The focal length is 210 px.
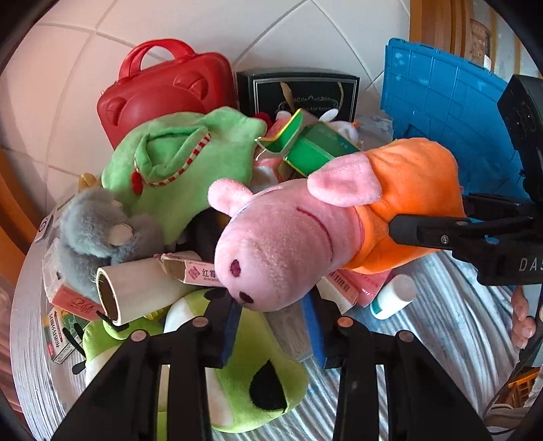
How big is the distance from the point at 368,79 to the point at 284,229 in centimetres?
83.0

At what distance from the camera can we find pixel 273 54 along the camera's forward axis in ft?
1.424

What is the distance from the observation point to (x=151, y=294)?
0.132m

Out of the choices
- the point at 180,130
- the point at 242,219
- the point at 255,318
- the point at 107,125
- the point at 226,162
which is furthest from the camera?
the point at 107,125

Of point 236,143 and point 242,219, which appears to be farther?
point 236,143

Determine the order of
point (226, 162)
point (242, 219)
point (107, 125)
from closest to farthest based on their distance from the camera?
point (242, 219), point (226, 162), point (107, 125)

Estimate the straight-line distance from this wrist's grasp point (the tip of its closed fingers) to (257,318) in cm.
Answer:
3.4

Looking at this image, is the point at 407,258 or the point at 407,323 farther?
the point at 407,323

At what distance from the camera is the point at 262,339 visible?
0.416ft

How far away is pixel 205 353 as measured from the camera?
6.5 centimetres

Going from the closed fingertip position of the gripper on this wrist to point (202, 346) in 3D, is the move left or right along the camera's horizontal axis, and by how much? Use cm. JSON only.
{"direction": "left", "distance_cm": 2.6}

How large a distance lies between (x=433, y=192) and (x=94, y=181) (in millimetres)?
394

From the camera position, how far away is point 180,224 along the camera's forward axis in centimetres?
18.5

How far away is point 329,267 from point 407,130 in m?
0.431

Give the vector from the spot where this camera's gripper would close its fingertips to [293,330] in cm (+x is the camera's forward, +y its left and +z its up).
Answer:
(7.2, -2.5, -7.3)

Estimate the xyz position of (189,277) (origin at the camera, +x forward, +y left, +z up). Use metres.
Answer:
(0.140, 0.058, -0.035)

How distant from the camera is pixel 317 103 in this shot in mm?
401

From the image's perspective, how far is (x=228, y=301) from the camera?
9.1 centimetres

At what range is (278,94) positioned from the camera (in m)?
0.361

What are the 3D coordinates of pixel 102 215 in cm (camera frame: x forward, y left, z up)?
(12.7, 13.4, 1.1)

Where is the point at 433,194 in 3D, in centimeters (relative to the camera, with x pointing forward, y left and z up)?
(9.8, -10.0, 2.2)

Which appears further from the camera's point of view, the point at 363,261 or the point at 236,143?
the point at 236,143

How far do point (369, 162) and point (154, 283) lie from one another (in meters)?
0.170

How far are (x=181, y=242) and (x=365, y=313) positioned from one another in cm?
22.4

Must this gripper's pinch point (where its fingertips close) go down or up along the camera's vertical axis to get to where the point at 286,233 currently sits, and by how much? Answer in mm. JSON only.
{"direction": "up", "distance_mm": 33}

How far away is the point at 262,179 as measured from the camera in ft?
0.633

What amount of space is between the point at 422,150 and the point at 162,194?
22.9 cm
